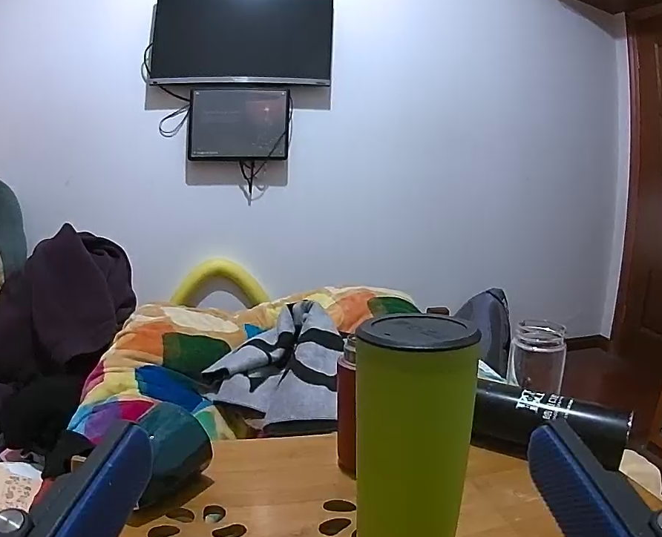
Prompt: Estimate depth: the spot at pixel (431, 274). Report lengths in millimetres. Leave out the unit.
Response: 2103

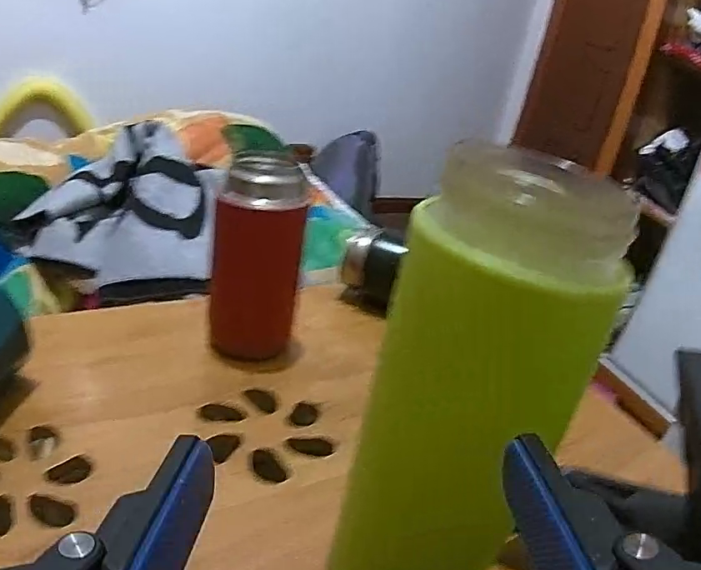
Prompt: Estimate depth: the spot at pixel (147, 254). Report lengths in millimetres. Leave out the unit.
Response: 486

